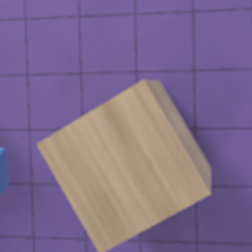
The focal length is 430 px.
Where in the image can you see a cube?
(128, 164)

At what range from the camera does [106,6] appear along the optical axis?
18.8 centimetres

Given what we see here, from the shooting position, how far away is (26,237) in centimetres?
20.6

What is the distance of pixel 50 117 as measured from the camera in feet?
0.651

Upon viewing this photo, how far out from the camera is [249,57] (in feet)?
0.584

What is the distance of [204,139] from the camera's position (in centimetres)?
18.5

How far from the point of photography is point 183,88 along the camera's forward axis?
0.607 ft
